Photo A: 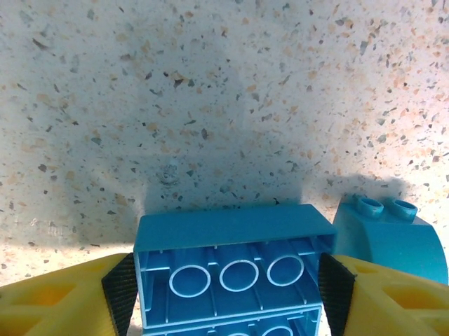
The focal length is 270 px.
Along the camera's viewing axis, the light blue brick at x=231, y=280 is 8.8 cm out.
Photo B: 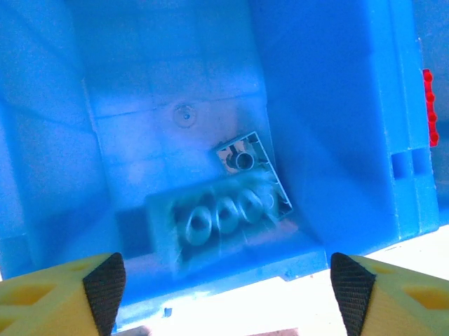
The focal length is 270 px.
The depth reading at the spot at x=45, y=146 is 11.6 cm.
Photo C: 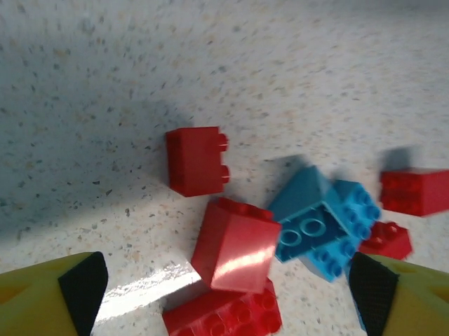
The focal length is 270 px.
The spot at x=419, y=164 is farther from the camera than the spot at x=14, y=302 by 17.8 cm.
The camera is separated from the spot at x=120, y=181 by 14.1 cm.
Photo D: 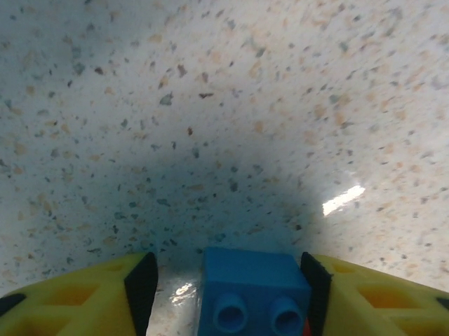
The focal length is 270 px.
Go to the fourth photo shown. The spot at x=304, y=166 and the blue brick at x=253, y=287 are 4.1 cm apart.
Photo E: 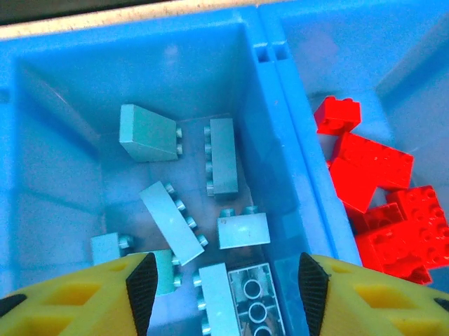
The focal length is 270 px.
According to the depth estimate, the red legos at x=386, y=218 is 21.6 cm from the camera.
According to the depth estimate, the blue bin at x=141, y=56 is 17.0 cm from the camera.
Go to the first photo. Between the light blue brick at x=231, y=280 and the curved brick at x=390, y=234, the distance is 6.0 cm.
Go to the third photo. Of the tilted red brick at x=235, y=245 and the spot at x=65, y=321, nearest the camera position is the spot at x=65, y=321.
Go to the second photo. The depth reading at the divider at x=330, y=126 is 13.8 cm.
